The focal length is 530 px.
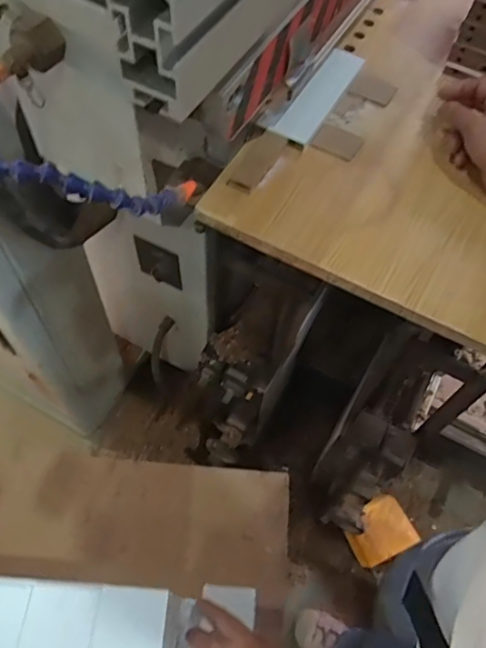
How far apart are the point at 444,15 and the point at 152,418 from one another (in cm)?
104.8

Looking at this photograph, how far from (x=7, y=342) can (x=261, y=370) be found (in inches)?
18.16

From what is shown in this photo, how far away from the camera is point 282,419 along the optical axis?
138.7 cm

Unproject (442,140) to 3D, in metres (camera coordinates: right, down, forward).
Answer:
(0.213, -0.194, 0.567)

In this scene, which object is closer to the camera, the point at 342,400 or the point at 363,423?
the point at 363,423

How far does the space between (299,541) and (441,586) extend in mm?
821

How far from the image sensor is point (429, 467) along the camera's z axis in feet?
4.485

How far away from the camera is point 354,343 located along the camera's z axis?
125.2cm

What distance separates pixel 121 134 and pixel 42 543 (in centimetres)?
55.4

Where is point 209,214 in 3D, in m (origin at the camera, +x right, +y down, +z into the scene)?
(-0.033, -0.106, 0.520)

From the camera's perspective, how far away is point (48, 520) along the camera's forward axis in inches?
28.50

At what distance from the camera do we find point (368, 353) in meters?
1.257

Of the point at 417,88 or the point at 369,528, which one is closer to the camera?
the point at 417,88

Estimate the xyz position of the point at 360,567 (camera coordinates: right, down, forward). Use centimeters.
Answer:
(27.3, 56.9, 122.1)

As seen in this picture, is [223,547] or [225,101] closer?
[225,101]

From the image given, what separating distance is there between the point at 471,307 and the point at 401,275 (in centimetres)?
6.7

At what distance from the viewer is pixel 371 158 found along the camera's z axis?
0.578 m

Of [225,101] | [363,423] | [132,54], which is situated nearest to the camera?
[132,54]

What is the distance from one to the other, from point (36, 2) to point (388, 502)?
1159 millimetres

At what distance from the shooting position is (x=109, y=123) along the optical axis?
447mm

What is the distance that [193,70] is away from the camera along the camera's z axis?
0.350 m

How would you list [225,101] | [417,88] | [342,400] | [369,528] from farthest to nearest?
[342,400]
[369,528]
[417,88]
[225,101]

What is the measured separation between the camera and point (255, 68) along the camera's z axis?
1.487 feet
